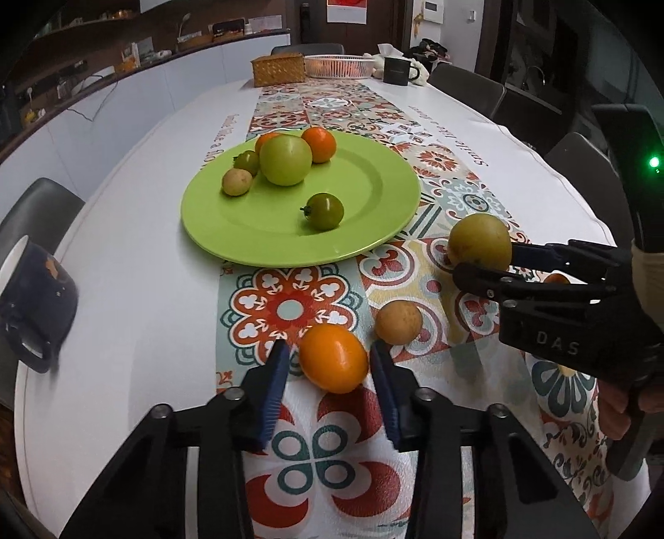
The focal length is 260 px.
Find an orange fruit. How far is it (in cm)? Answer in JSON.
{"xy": [334, 359], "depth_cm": 11.1}
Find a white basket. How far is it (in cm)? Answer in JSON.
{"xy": [338, 66], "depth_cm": 58.9}
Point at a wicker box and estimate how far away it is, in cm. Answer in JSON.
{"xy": [278, 69], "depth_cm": 54.4}
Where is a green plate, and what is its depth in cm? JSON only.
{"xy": [374, 195], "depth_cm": 21.3}
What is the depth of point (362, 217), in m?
0.192
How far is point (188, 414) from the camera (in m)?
0.070
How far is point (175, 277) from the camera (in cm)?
17.4
